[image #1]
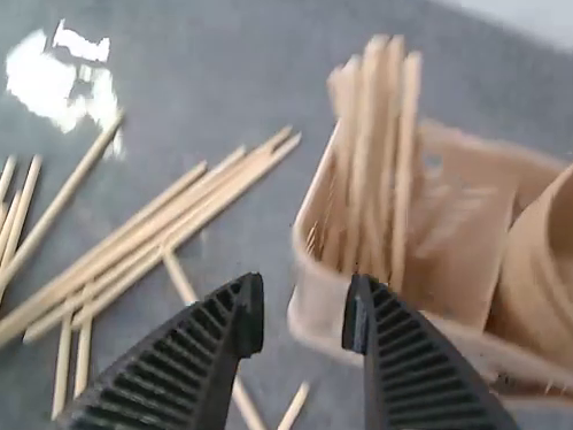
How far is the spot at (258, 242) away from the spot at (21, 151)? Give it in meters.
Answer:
0.18 m
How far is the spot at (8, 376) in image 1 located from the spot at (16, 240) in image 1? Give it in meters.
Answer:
0.08 m
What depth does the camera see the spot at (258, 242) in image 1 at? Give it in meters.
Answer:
0.34 m
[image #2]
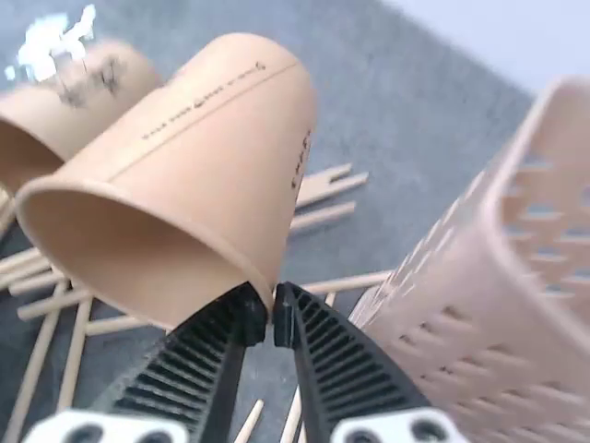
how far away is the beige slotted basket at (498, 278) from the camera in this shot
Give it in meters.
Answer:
0.10 m
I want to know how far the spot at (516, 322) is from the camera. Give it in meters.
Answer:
0.10 m
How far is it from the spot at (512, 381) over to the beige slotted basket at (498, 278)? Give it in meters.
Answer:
0.05 m
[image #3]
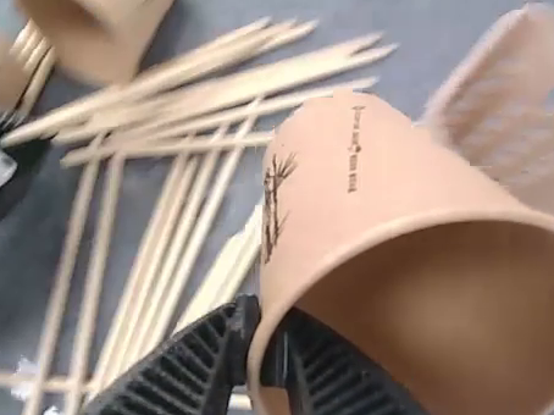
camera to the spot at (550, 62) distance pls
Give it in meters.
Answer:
0.22 m
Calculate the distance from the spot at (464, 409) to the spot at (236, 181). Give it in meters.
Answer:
0.22 m
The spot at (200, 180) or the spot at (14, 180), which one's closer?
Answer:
The spot at (14, 180)
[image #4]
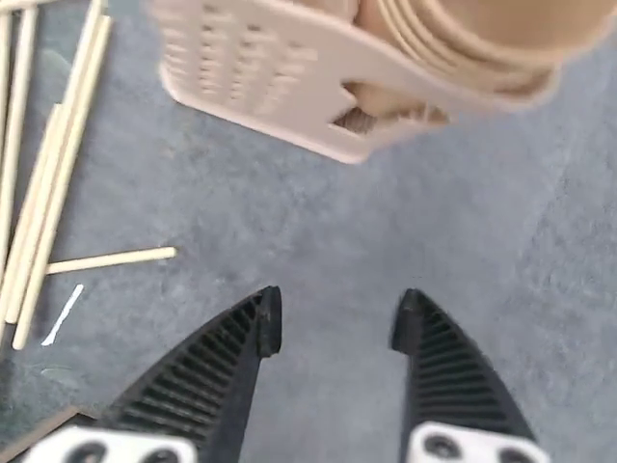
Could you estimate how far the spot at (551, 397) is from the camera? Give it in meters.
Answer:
0.35 m
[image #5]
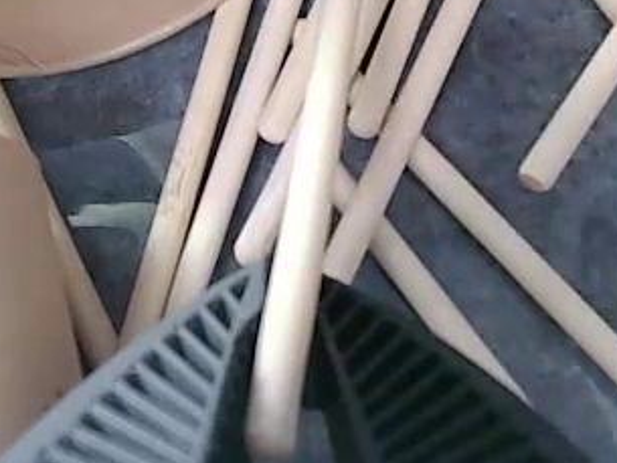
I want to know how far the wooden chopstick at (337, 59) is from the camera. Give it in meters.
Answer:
0.12 m
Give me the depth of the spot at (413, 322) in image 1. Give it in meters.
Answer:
0.11 m
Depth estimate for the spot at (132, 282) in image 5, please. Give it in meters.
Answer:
0.16 m
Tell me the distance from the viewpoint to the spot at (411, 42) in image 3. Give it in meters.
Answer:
0.39 m
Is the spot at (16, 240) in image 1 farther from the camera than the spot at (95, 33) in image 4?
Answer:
Yes
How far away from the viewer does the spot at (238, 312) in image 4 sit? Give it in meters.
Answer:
0.12 m
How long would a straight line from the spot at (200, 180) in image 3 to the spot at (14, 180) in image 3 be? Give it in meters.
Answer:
0.10 m
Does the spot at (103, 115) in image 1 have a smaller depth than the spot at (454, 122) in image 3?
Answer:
No
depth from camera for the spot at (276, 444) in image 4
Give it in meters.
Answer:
0.29 m
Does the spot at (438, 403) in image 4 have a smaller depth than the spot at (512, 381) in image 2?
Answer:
Yes
